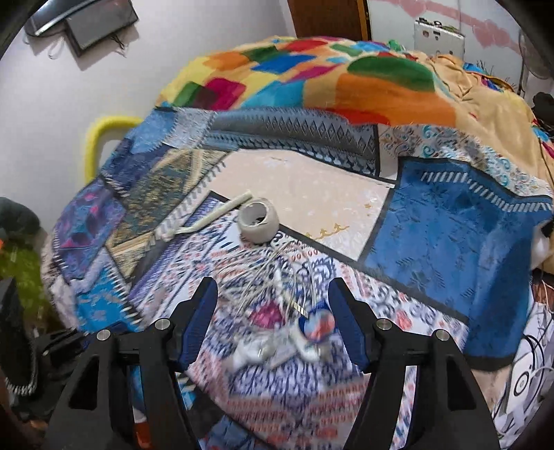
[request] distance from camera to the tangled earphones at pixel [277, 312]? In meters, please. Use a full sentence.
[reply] The tangled earphones at pixel [277, 312] appears at a camera distance of 0.167 m.
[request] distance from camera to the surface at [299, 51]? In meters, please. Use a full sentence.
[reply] The surface at [299, 51] appears at a camera distance of 0.493 m.
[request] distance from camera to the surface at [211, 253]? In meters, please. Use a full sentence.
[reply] The surface at [211, 253] appears at a camera distance of 0.215 m.
